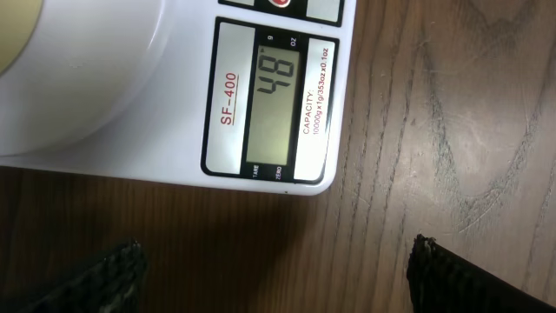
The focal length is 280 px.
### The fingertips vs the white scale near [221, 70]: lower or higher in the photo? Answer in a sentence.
The fingertips are lower in the photo.

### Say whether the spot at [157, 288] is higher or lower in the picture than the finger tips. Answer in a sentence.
In the picture, the spot at [157, 288] appears lower than the finger tips.

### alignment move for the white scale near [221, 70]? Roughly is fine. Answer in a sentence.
The alignment correction needed for the white scale near [221, 70] in the tool frame is 25 millimetres to the left and 52 millimetres up.

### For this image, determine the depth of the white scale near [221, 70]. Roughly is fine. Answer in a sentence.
In this image, the depth of the white scale near [221, 70] is roughly 122 millimetres.

